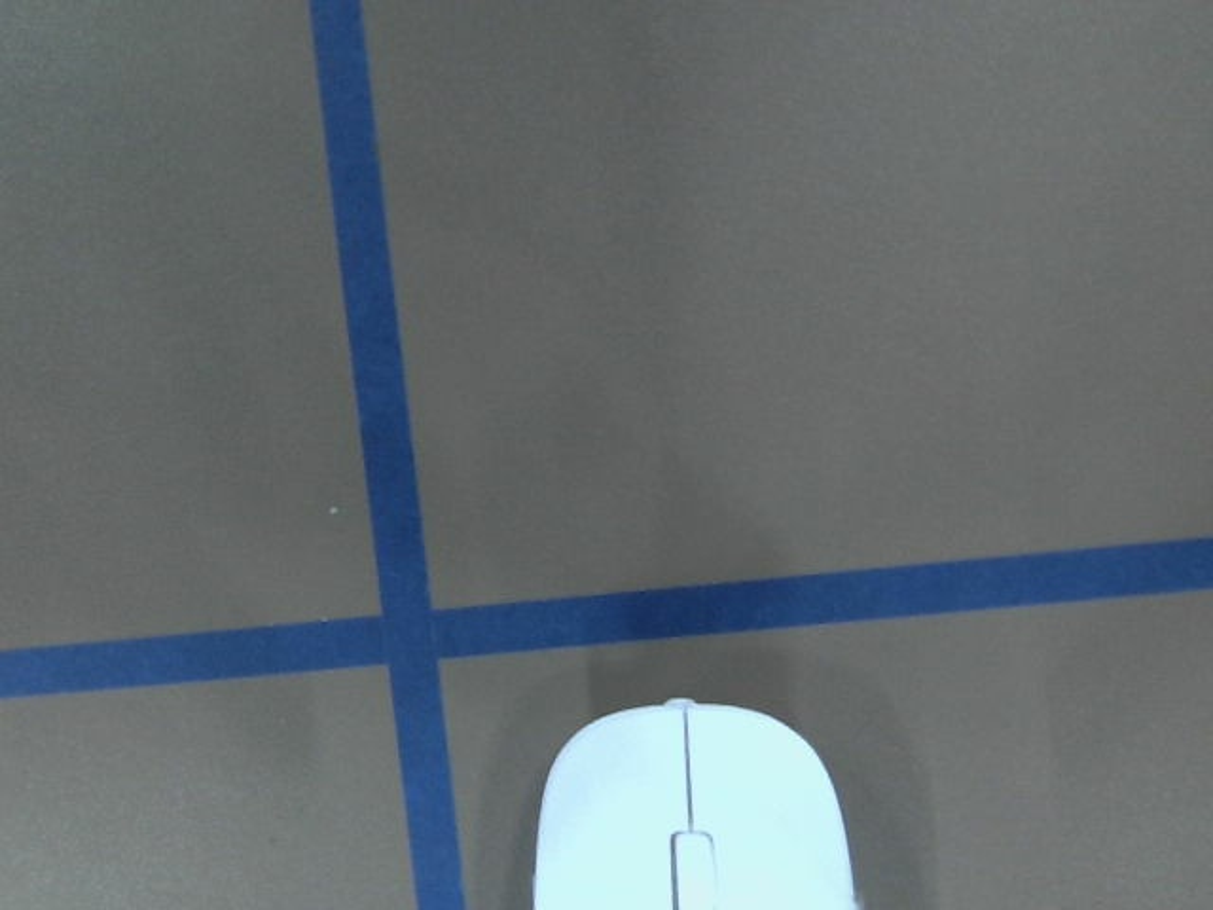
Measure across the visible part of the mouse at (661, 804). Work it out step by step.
Physical span ≈ 5.2 cm
Edges: (543, 804), (840, 804)
Span in the image = 840 - 543 = 297 px
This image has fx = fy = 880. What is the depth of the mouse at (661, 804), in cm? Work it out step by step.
Depth = focal length · physical span / span in the image = 880 · 5.2 / 297 = 15.4 cm
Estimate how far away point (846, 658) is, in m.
0.169
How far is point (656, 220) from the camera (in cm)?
16.6
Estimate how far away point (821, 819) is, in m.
0.151
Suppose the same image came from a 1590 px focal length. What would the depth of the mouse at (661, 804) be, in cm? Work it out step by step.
Depth = focal length · physical span / span in the image = 1590 · 5.2 / 297 = 27.8 cm
